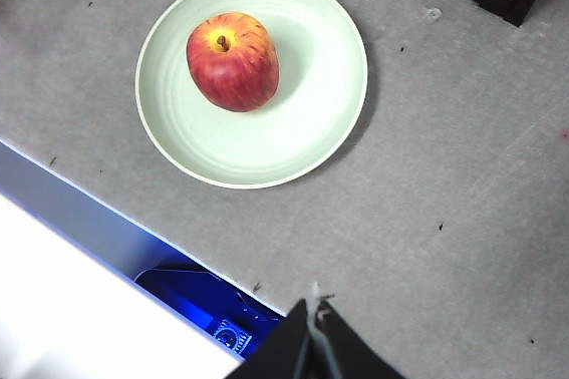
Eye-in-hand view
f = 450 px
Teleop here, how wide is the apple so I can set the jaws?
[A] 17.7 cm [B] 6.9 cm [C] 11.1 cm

B

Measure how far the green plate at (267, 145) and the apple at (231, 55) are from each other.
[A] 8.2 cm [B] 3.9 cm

A

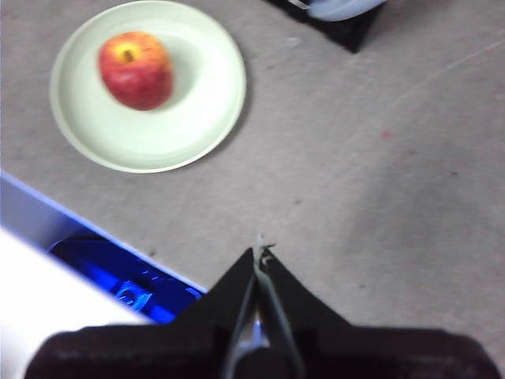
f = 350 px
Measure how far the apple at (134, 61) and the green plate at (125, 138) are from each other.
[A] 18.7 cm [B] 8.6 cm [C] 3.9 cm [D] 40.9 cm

B

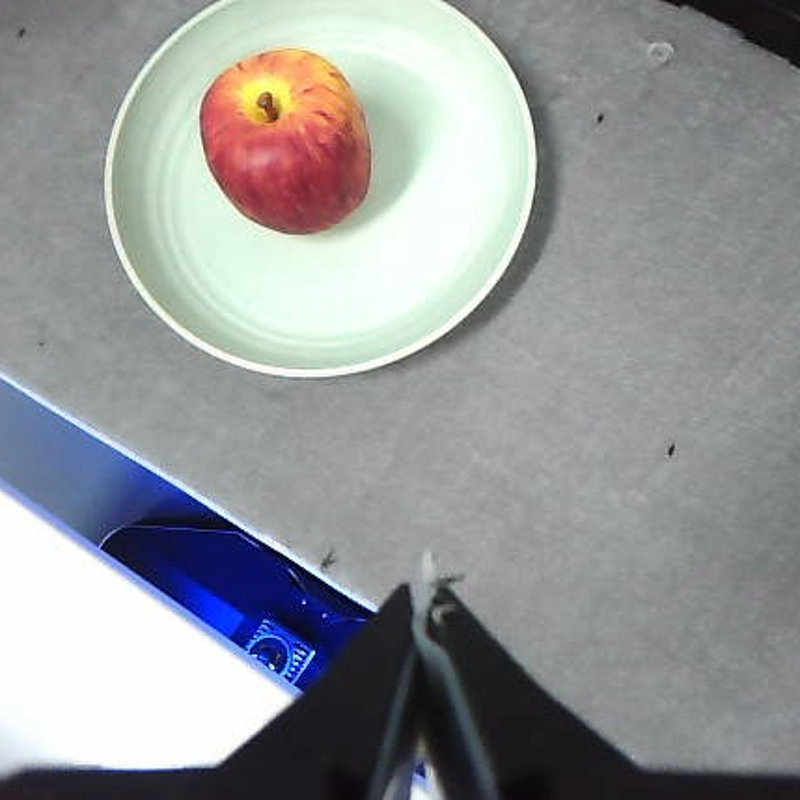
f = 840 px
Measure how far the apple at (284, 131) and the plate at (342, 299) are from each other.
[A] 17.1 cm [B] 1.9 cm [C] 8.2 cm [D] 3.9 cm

C

